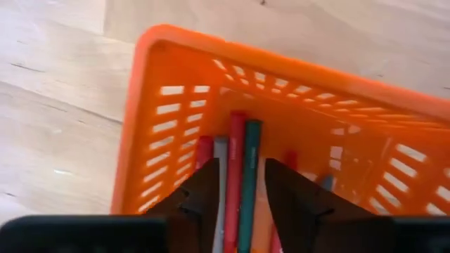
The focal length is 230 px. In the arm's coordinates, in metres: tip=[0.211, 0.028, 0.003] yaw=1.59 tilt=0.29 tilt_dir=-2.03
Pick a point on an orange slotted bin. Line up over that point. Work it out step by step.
Orange slotted bin: at (364, 128)
Going straight down, the gripper lands at: (248, 160)
Error right in the picture ≈ 0.054 m
Error up in the picture ≈ 0.018 m
Picture right, in the arm's axes = (cos(yaw), sin(yaw)) = (cos(1.59), sin(1.59)) = (-0.019, 1.000)
Picture up, in the arm's axes = (-sin(yaw), cos(yaw)) = (-1.000, -0.019)
Move = error right × picture right + error up × picture up = 0.054 × (-0.019, 1.000) + 0.018 × (-1.000, -0.019) = (-0.019, 0.054) m
New position = tip + move = (0.211, 0.028) + (-0.019, 0.054) = (0.192, 0.082) m
Distance to move = √((-0.019)² + 0.054²) = 0.057 m
Lined up already (within 0.02 m)? 0.057 ≥ 0.02, so no
